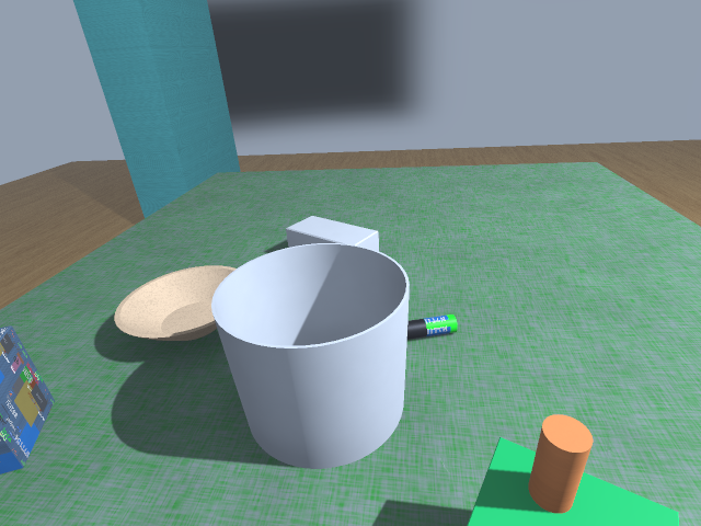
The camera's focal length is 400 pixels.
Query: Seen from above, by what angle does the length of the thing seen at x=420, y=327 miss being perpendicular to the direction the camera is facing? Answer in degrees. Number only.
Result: 9
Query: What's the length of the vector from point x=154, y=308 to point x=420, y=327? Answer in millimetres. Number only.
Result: 294
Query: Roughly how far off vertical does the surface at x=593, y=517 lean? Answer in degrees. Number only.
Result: 90
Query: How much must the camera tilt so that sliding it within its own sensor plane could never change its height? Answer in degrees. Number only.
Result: 62
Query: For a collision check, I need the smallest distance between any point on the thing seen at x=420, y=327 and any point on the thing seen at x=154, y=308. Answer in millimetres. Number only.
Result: 150
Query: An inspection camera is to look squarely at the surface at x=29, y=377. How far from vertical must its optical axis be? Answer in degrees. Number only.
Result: 90
